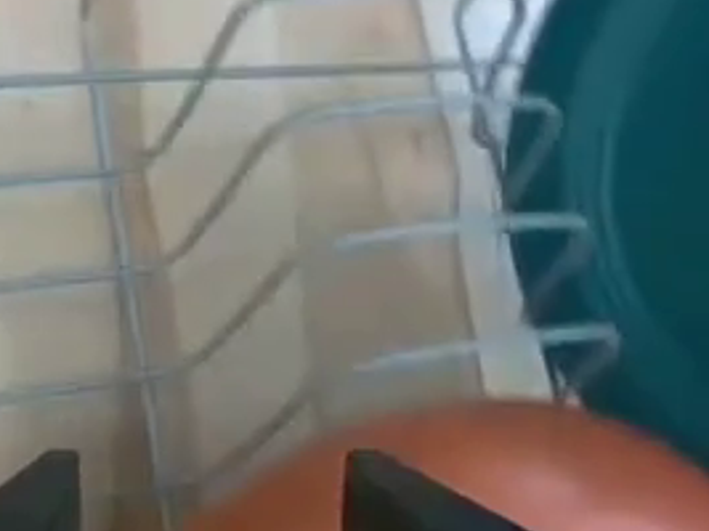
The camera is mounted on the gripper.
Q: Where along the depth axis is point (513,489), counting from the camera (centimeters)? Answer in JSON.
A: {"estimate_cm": 16.7}
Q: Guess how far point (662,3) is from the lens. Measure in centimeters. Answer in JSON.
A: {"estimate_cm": 24.4}
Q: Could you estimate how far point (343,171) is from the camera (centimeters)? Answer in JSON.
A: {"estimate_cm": 27.3}
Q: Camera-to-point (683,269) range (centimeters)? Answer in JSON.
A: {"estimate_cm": 25.3}
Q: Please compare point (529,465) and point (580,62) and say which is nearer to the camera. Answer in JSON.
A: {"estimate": "point (529,465)"}
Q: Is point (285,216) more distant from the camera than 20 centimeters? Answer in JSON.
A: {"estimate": true}
